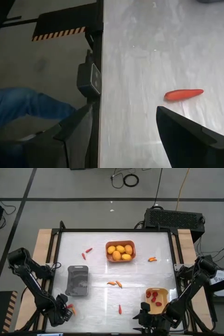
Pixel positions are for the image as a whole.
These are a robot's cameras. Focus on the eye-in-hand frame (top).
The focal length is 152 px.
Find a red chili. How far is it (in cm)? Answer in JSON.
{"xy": [184, 95], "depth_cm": 23.3}
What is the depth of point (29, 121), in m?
1.242
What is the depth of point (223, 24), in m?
0.296
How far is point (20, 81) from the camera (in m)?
1.449
